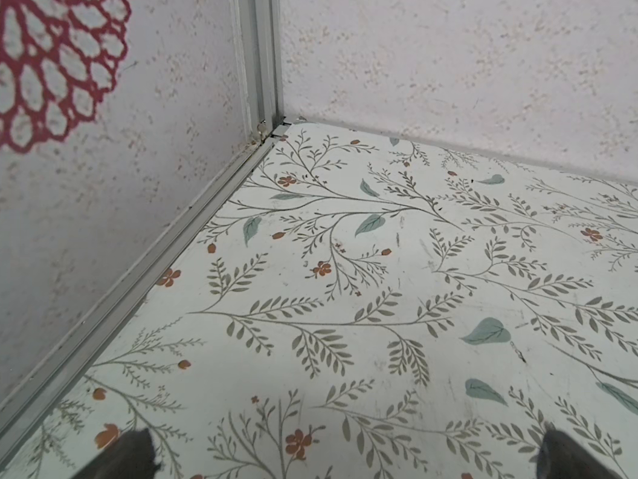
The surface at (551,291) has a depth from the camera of twenty-seven centimetres.
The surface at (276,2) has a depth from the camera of forty-two centimetres.
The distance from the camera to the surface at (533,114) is forty centimetres.
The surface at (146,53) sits thirty-two centimetres from the camera.
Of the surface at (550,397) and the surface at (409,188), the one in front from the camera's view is the surface at (550,397).
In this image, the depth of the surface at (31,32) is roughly twenty-four centimetres.
